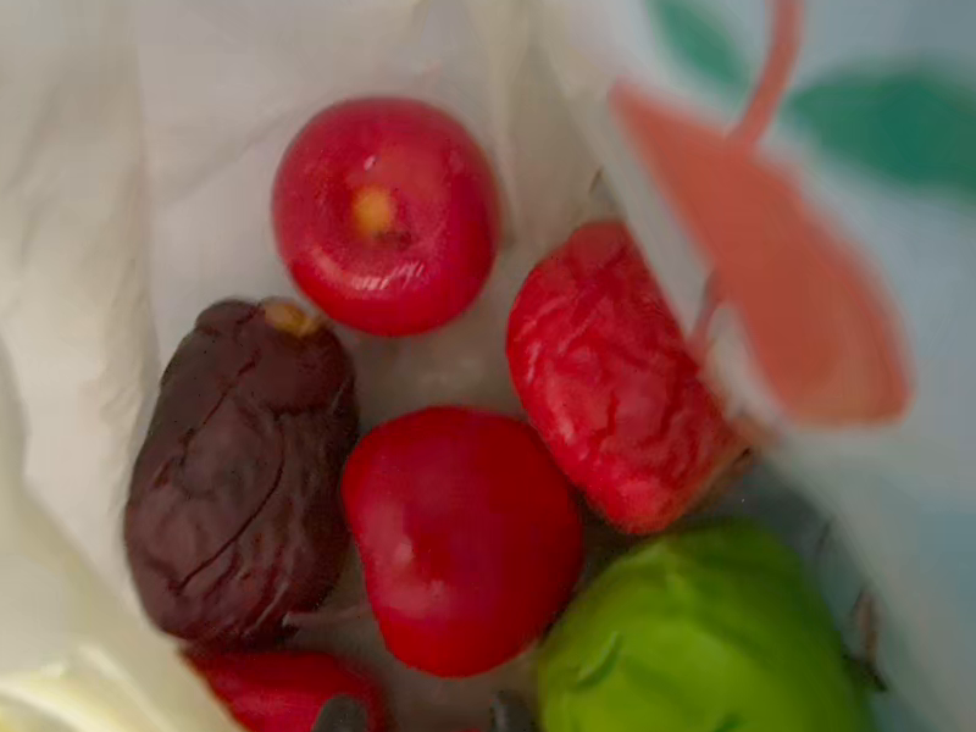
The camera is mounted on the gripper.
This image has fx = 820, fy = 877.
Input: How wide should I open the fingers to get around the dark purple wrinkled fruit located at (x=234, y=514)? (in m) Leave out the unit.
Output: 0.049
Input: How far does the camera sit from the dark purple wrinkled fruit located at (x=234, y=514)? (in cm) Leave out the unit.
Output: 19.4
